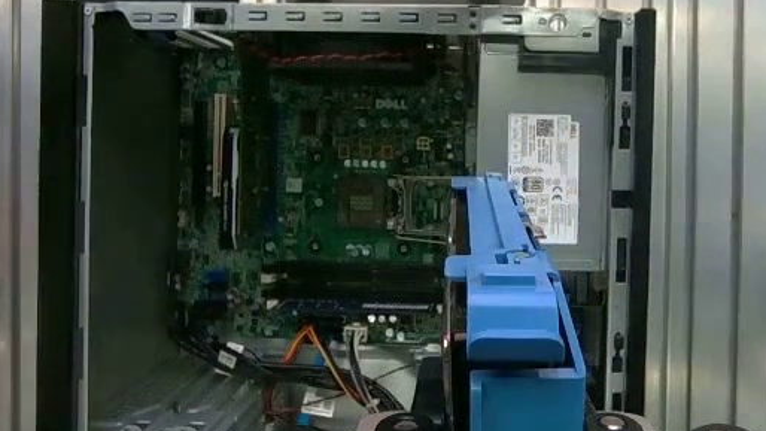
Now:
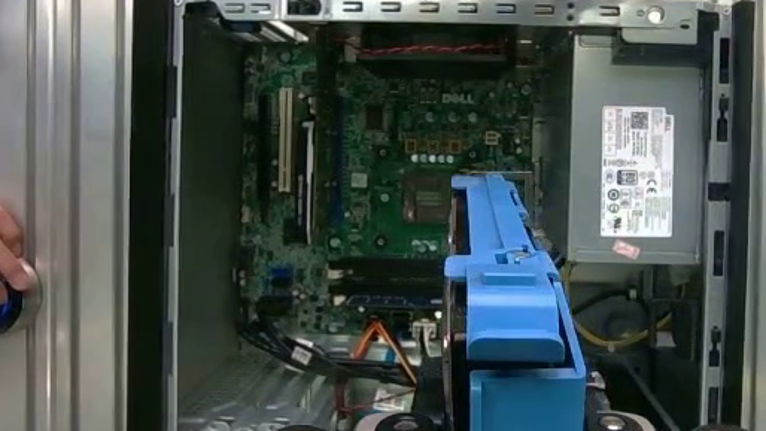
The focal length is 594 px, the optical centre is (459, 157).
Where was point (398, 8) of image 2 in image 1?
[302, 17]
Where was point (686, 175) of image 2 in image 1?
[591, 182]
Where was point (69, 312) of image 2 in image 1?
[9, 316]
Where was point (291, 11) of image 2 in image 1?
[198, 20]
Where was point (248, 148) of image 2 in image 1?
[184, 153]
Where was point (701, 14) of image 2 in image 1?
[603, 22]
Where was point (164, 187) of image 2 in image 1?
[74, 193]
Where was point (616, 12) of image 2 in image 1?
[518, 21]
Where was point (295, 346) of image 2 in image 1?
[221, 350]
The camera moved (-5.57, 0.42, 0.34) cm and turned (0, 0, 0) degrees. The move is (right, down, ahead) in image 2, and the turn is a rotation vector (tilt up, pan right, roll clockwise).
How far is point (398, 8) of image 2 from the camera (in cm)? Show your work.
Match in image 1: (302, 17)
Lens distortion: small
Corrected for the turn = (302, 17) rotated by (0, 0, 0) degrees = (302, 17)
Shift in x = 302 - 398 = -96 px
Pixels from centre = 302 - 459 = -157 px
Depth = (focal length * move right - pixels from centre * move ahead) / shift = (594 * (-5.57) - (-157) * 0.34) / (-96) = (-3308.58 - (-53.38)) / (-96) = -3255.2 / (-96) = 33.9 cm
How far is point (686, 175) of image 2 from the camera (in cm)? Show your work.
Match in image 1: (591, 182)
Lens distortion: small
Corrected for the turn = (591, 182) rotated by (0, 0, 0) degrees = (591, 182)
Shift in x = 591 - 686 = -95 px
Pixels from centre = 591 - 459 = 132 px
Depth = (focal length * move right - pixels from centre * move ahead) / shift = (594 * (-5.57) - 132 * 0.34) / (-95) = (-3308.58 - 44.88) / (-95) = -3353.46 / (-95) = 35.3 cm
